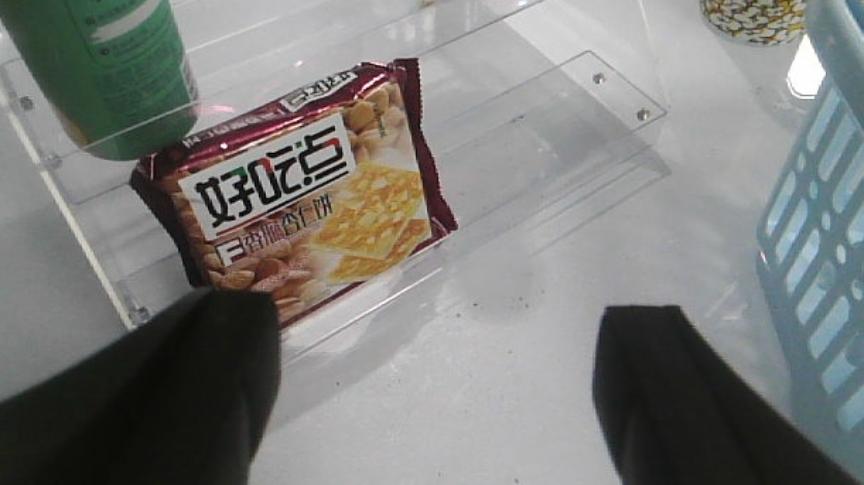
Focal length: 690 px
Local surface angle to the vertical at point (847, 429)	3°
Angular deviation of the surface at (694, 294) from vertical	90°
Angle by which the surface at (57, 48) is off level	90°
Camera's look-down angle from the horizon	56°
